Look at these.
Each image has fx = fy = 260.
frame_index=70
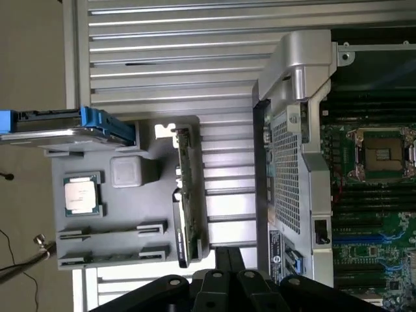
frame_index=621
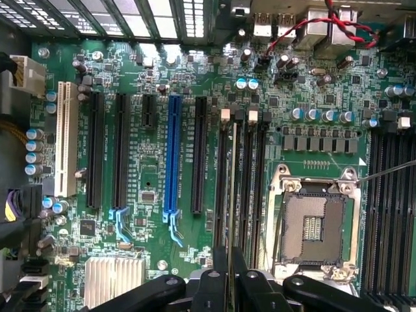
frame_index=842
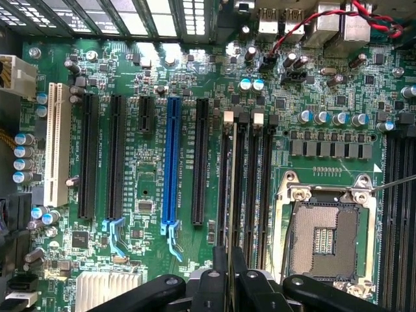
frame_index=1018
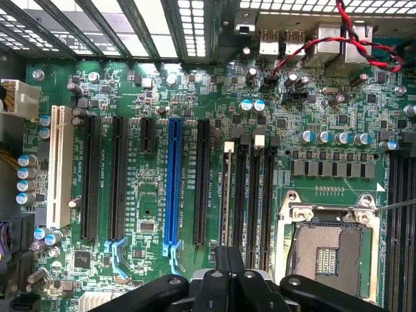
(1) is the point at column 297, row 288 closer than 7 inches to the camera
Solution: Yes
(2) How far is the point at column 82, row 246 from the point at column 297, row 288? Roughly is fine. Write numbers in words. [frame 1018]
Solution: Six inches
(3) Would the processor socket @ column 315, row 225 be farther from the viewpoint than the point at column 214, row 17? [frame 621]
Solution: Yes
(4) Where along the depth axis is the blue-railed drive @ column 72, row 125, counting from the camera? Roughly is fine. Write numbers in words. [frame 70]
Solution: Nine inches
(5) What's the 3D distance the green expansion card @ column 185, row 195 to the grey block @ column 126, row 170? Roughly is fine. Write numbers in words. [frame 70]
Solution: Three inches
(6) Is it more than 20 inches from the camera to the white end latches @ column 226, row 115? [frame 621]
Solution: No
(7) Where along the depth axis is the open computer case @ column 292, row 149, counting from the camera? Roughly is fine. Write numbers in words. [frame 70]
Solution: Ten inches
